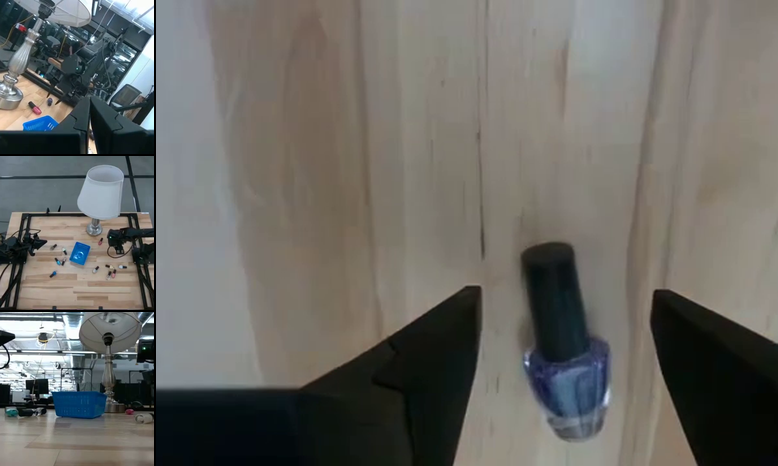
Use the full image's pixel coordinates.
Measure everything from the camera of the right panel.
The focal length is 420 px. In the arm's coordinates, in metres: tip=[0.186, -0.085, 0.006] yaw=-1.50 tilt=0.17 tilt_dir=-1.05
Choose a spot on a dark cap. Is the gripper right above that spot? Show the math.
Dark cap: at (565, 347)
Going straight down, the gripper lands at: (557, 287)
Offset right in the picture ≈ 0.003 m
Offset up in the picture ≈ -0.019 m
Picture right, in the arm's axes = (cos(yaw), sin(yaw)) = (cos(-1.50), sin(-1.50)) = (0.071, -0.997)
Picture up, in the arm's axes = (-sin(yaw), cos(yaw)) = (0.997, 0.071)
Move = offset right · picture right + offset up · picture up = 0.003 · (0.071, -0.997) + (-0.019) · (0.997, 0.071) = (-0.019, -0.004) m
Target = tip + move = (0.186, -0.085) + (-0.019, -0.004) = (0.167, -0.089) m
Length of the move = √((-0.019)² + (-0.004)²) = 0.019 m
Lined up (within 0.02 m)? 0.019 < 0.02, so yes
